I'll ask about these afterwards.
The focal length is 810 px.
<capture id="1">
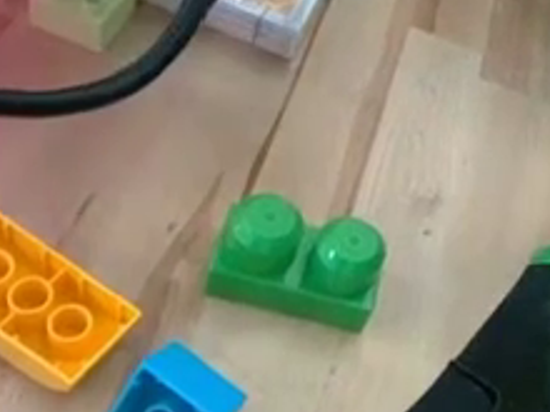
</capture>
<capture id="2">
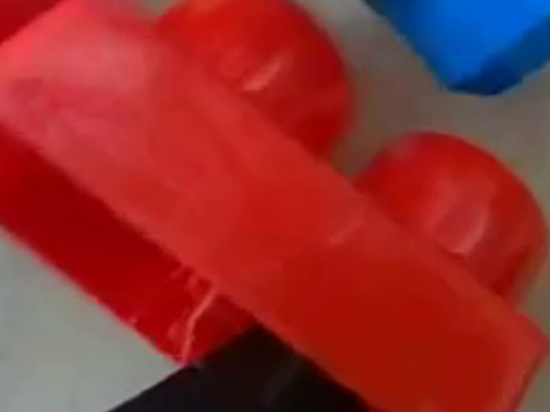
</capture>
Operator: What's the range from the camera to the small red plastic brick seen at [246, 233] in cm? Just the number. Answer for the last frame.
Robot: 7.9
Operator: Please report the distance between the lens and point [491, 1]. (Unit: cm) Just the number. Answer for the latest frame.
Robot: 8.3
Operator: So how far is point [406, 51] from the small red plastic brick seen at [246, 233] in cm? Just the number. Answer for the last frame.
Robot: 4.7
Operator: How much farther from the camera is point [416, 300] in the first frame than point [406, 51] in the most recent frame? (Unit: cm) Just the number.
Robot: 22.8
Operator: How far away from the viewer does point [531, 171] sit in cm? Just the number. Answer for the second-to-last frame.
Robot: 39.1
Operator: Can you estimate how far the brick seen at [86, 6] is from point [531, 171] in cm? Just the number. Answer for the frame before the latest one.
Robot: 21.8
